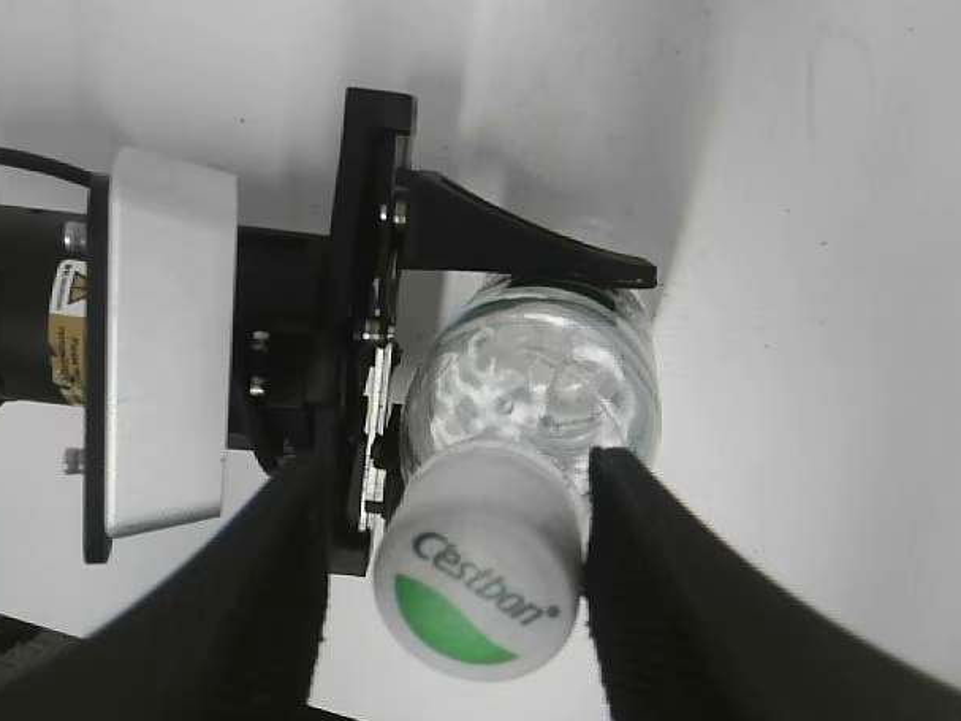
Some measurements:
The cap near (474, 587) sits 1.4 cm from the gripper's fingertips.
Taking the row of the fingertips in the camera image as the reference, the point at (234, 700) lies below it.
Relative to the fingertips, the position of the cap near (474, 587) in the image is lower.
